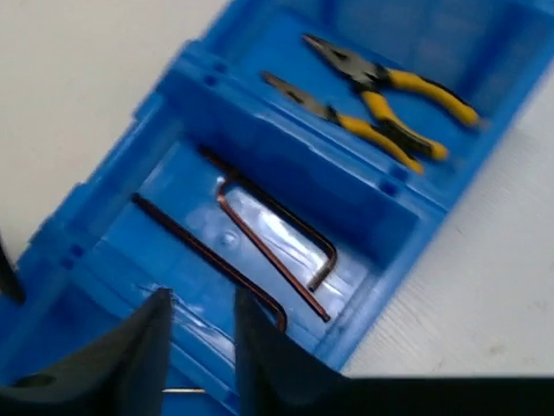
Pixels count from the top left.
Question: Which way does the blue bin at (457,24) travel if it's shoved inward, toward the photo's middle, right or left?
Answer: left

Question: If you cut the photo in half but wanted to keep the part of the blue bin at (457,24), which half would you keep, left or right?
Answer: right

